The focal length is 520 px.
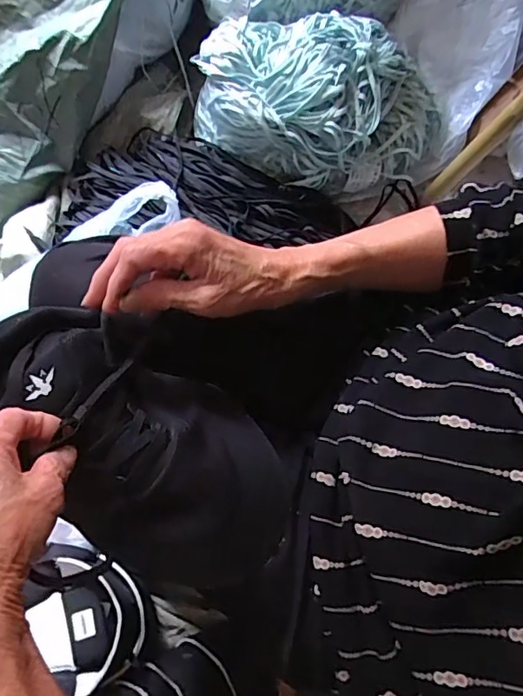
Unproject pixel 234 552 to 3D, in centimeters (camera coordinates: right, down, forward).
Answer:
(-2.0, 14.2, 37.4)

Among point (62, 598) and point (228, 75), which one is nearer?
point (62, 598)

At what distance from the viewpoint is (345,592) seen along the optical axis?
351 mm

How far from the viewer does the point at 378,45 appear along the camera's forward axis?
2.719 ft

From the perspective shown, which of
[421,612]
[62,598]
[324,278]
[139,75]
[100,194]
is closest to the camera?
[421,612]

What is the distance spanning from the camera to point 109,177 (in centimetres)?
88.7

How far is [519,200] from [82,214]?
0.723m

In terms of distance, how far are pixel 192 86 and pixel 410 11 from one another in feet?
1.476

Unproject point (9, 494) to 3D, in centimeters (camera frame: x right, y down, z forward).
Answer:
(-12.9, 7.4, 26.9)

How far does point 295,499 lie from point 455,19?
94.5 cm

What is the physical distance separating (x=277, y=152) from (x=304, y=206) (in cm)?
10.1

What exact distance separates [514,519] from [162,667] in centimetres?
56.7

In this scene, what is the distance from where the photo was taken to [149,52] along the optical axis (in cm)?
100.0

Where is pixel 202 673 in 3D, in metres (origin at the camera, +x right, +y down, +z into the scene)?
(-0.075, 0.406, 0.682)

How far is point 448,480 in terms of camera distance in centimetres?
32.1

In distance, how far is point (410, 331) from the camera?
402mm

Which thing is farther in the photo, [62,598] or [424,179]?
[424,179]

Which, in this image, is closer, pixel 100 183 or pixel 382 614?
pixel 382 614

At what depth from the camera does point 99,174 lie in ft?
2.917

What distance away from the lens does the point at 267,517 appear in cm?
37.7

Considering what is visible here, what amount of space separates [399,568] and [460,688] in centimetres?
6.4

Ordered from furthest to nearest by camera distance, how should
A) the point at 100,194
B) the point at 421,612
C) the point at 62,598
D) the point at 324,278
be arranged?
1. the point at 100,194
2. the point at 62,598
3. the point at 324,278
4. the point at 421,612

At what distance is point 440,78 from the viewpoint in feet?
3.204
